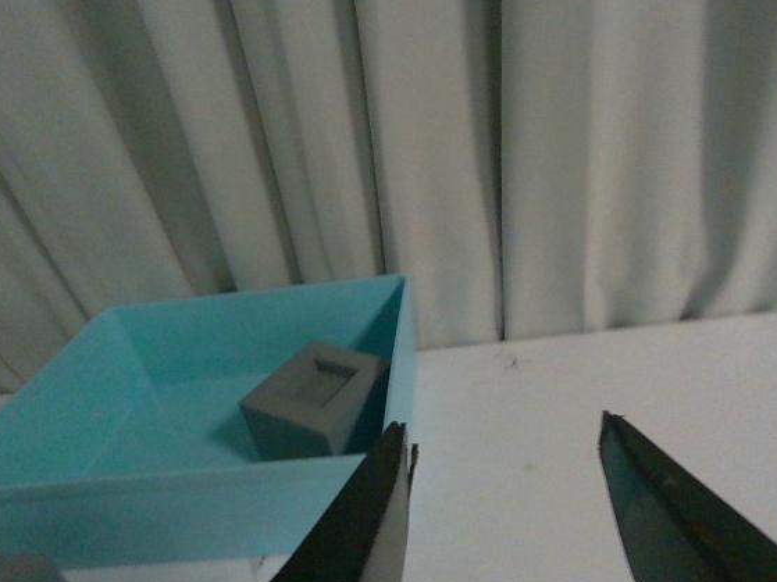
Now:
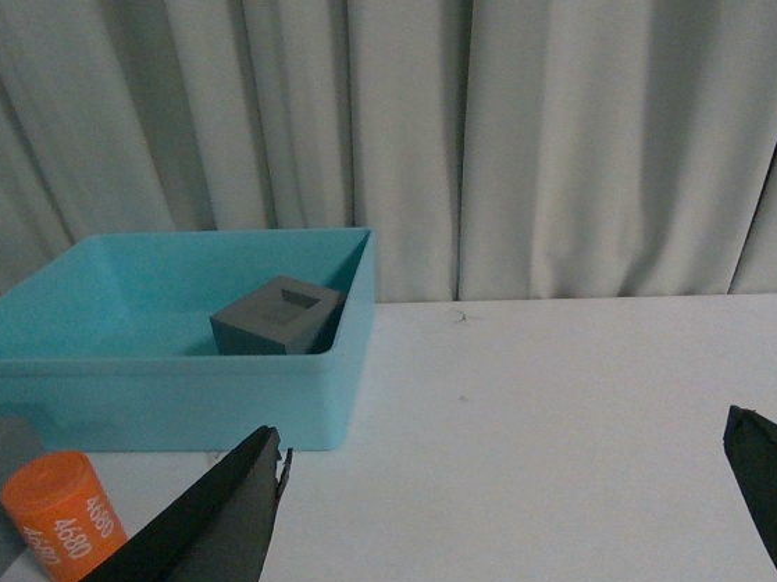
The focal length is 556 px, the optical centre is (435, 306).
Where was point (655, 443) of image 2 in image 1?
[761, 508]
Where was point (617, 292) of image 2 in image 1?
[681, 315]
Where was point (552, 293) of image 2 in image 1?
[608, 323]
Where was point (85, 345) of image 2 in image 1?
[111, 430]
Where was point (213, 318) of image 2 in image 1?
[243, 404]
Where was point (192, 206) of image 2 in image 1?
[209, 267]
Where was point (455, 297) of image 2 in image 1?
[501, 337]
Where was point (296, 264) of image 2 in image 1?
[327, 321]
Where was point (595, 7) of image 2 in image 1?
[642, 8]
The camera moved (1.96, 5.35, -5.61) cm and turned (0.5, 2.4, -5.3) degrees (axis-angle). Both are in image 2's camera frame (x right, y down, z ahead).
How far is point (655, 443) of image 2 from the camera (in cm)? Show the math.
Match in image 1: (761, 508)
Lens distortion: small
Corrected for the turn = (761, 508) rotated by (-0.5, -2.4, 5.3) degrees = (712, 537)
Disparity in y = 537 - 443 = 94 px
Pixels from centre = 537 - 306 = 231 px
Depth = (focal length * move down - pixels from centre * move ahead) / disparity = (556 * 5.35 - 231 * (-5.61)) / 94 = (2974.6 - (-1295.91)) / 94 = 4270.51 / 94 = 45.4 cm
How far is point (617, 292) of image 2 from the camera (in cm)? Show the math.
Match in image 1: (681, 315)
Lens distortion: small
Corrected for the turn = (681, 315) rotated by (-0.5, -2.4, 5.3) degrees = (652, 341)
Disparity in y = 341 - 292 = 49 px
Pixels from centre = 341 - 306 = 35 px
Depth = (focal length * move down - pixels from centre * move ahead) / disparity = (556 * 5.35 - 35 * (-5.61)) / 49 = (2974.6 - (-196.35)) / 49 = 3170.95 / 49 = 64.7 cm
